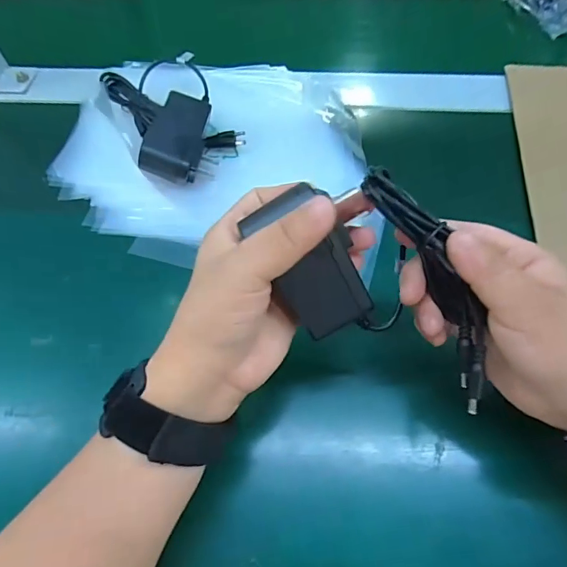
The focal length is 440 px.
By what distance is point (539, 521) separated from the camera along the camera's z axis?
271 mm

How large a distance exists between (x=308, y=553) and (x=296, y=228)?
21.6 cm

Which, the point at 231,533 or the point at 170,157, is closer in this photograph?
the point at 231,533

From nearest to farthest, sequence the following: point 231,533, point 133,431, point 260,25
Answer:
point 133,431
point 231,533
point 260,25

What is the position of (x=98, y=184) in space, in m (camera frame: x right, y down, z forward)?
(-0.160, -0.086, 0.379)

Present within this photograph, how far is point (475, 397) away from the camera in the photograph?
0.724ft

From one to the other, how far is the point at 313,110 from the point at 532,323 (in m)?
0.282

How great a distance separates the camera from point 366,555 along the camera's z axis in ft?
0.934

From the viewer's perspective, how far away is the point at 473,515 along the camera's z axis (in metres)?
0.288

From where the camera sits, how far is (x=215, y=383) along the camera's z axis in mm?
211

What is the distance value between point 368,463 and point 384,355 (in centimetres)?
7.9

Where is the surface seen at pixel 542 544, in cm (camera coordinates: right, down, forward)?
(15.9, 16.0, 26.8)

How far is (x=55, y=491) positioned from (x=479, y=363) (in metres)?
0.227

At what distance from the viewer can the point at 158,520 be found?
0.254 m

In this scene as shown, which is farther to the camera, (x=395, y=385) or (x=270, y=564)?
(x=395, y=385)

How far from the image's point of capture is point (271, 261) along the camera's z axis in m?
0.191

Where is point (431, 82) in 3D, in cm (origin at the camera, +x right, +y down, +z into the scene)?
(15.6, -21.1, 45.8)

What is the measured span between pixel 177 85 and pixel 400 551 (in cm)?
41.2

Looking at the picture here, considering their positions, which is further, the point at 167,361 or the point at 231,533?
the point at 231,533

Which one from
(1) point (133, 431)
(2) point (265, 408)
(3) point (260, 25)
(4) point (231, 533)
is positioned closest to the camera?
(1) point (133, 431)

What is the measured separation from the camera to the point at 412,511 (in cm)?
29.8

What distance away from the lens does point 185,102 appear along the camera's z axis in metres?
0.369

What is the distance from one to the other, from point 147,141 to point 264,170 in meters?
0.097
